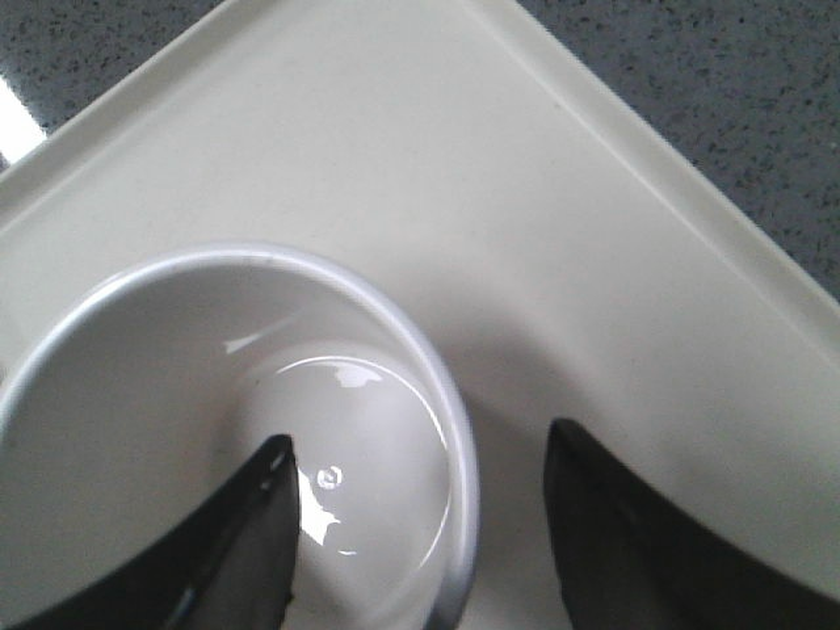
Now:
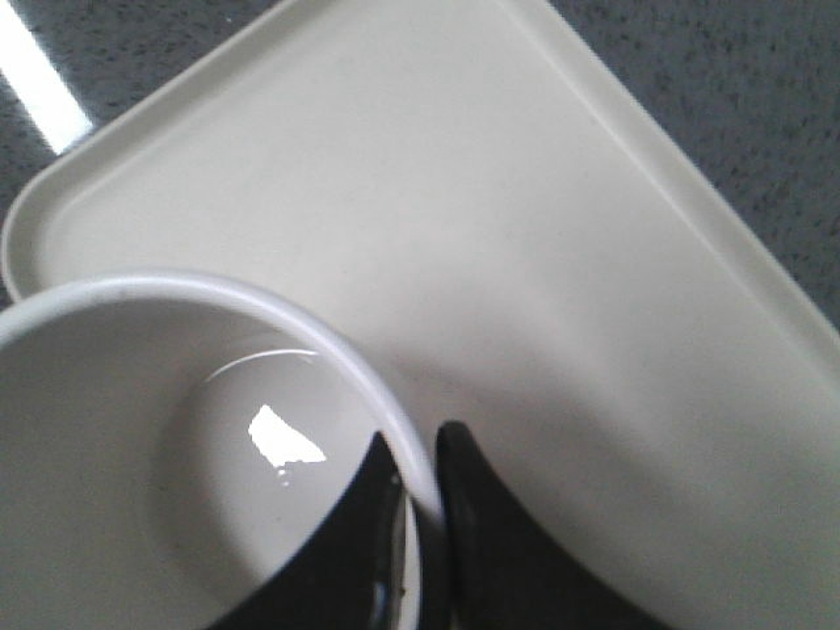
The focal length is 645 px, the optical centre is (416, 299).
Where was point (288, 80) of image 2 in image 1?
[231, 86]
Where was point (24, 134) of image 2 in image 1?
out of view
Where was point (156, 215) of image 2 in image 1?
[93, 237]
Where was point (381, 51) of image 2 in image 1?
[328, 50]
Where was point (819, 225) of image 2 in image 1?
[809, 198]
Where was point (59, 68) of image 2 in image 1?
out of view
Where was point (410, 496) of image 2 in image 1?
moved
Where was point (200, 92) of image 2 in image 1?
[136, 104]
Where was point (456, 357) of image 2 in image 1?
hidden
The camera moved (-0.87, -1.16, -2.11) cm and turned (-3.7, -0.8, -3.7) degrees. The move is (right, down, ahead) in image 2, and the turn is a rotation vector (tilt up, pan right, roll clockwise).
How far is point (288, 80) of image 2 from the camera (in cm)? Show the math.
Same point in image 1: (231, 86)
Lens distortion: small
Without the rotation = (231, 86) rotated by (3.7, 0.8, 3.7) degrees = (252, 28)
Shift in y = 28 − 80 = -52 px
Pixels from centre = 28 − 299 = -271 px
Depth = (focal length × move down − pixels from centre × move ahead) / shift = (645 × (-1.16) − (-271) × (-2.11)) / (-52) = (-748.2 − 571.81) / (-52) = -1320.01 / (-52) = 25.4 cm
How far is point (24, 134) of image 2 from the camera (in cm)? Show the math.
Same point in image 1: out of view, so can't triangulate
Estimated depth ≈ 26.7 cm
